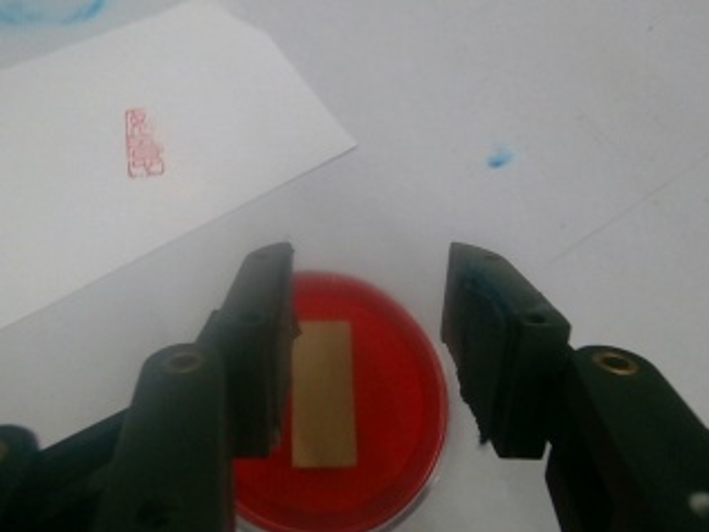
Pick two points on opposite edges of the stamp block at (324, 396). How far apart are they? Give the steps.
Real span: about 3.5 cm
Edges: (324, 322), (324, 468)
Span in pixels = 468 - 322 = 146 px
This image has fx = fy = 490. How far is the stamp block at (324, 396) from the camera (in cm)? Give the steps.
Distance = focal length * real span / span in pixels = 490 * 3.5 / 146 = 11.7 cm
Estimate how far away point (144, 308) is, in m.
0.160
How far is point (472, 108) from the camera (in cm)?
21.0
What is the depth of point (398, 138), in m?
0.199
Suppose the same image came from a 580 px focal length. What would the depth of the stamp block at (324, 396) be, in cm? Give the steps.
Distance = focal length * real span / span in pixels = 580 * 3.5 / 146 = 13.9 cm
